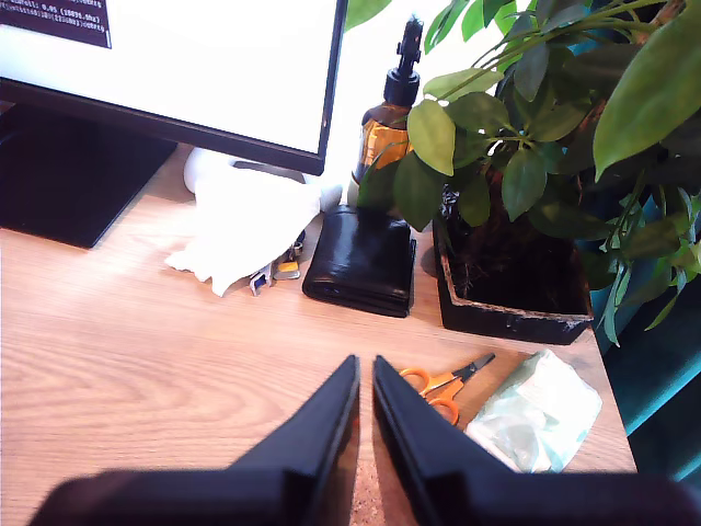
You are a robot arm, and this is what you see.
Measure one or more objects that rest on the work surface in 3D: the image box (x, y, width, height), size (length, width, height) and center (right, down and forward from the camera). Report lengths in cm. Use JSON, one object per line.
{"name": "crumpled plastic packet", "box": [165, 163, 157, 134], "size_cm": [10.5, 10.4, 6.7], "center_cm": [-9.5, -3.1, 44.3]}

